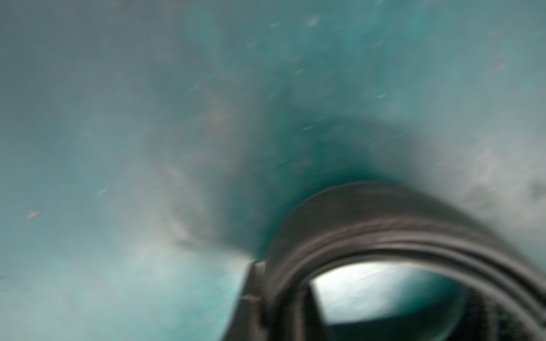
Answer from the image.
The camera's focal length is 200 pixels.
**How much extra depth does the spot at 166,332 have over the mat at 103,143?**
1.2 inches

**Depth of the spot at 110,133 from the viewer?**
3.5 inches

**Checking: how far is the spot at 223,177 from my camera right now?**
3.6 inches

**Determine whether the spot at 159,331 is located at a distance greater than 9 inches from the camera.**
no

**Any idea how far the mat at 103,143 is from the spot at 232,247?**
3.0 inches

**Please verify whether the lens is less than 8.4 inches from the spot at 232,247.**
yes

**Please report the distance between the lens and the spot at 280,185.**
3.6 inches

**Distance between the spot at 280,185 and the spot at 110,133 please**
3.1 inches

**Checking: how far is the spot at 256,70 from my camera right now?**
3.1 inches

